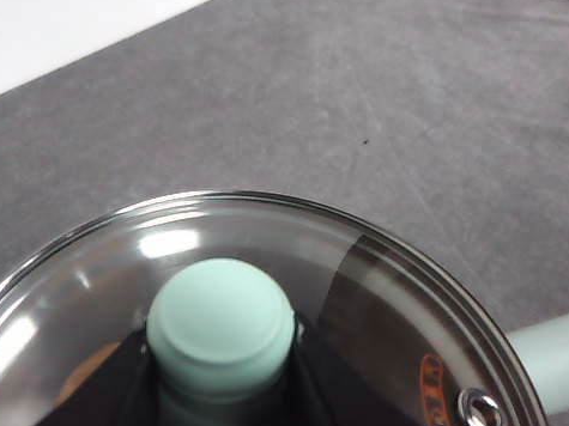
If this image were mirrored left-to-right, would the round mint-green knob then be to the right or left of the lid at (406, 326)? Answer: right
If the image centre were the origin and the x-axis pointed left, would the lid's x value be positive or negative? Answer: negative
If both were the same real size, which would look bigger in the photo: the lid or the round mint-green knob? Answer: the round mint-green knob
